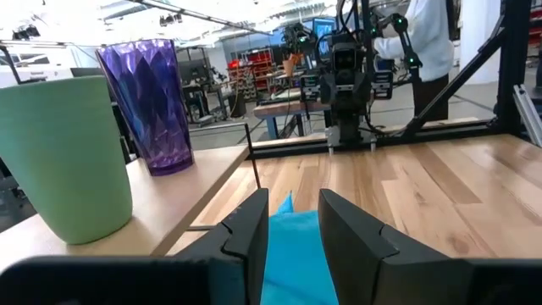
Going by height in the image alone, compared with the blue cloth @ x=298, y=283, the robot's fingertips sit higher.
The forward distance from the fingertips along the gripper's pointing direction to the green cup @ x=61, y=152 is 8.0 cm.
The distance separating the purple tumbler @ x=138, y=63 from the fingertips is 28.1 cm.
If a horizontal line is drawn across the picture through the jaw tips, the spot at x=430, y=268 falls below it.
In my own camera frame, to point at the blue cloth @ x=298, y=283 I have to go down.
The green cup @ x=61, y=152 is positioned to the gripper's left.
